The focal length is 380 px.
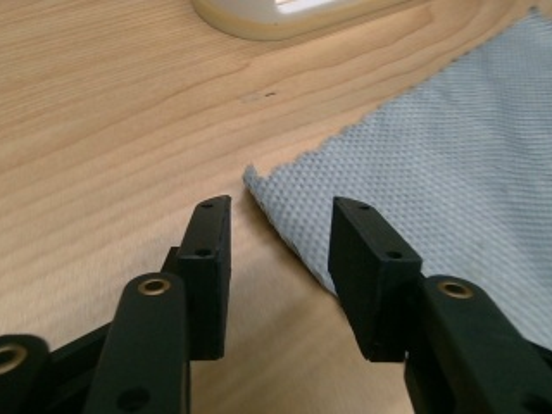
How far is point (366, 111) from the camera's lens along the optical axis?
6.82 inches

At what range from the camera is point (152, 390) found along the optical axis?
0.05 m

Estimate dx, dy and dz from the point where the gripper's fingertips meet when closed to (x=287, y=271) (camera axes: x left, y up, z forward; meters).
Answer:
(-0.003, -0.014, 0.011)

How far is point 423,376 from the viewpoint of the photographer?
0.07 metres

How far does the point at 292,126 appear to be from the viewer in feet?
0.52

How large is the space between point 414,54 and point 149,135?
148 mm

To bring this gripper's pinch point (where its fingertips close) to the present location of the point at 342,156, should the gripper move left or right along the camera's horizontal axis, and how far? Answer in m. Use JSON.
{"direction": "right", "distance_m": 0.026}

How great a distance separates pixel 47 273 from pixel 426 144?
15.3 centimetres

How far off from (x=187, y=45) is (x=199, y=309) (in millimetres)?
141

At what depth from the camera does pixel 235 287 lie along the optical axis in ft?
0.39

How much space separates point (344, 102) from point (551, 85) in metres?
0.12

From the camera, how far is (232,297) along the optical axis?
0.12 meters

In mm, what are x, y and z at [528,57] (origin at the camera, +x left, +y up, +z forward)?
(-142, 84, 222)

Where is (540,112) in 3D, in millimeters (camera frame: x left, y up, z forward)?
(-132, 47, 197)

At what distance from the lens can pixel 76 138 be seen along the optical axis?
134 mm

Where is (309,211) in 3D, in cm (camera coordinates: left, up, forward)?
(-1.2, -0.2, 13.7)

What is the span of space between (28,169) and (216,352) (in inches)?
3.80

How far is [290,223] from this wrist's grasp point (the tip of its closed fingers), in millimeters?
19

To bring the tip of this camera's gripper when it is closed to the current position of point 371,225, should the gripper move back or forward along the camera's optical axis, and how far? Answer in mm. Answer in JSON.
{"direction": "back", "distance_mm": 27}

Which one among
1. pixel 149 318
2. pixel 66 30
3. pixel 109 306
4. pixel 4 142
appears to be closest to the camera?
pixel 149 318

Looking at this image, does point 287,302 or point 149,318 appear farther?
point 287,302

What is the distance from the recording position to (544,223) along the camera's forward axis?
15.6 centimetres

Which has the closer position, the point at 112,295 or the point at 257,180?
the point at 112,295

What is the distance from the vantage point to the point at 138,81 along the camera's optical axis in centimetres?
15.5

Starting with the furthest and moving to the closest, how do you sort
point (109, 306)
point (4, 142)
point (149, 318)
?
point (4, 142), point (109, 306), point (149, 318)

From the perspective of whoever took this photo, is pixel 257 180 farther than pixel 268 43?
No

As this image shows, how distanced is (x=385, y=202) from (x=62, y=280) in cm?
11.4
